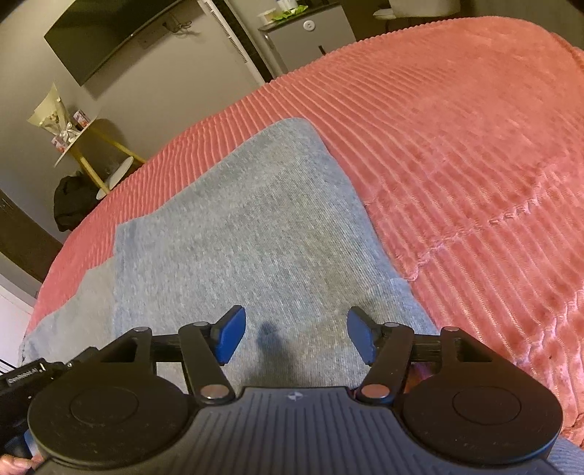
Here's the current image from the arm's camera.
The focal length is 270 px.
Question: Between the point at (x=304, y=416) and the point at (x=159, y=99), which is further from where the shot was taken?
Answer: The point at (x=159, y=99).

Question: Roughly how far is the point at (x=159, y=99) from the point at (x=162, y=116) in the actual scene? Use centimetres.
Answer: 13.3 centimetres.

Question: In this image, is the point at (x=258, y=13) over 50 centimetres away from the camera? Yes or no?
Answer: Yes.

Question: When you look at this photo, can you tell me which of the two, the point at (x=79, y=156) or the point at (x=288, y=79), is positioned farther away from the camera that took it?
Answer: The point at (x=79, y=156).

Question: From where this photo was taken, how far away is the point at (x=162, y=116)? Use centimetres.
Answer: 161.2 centimetres.

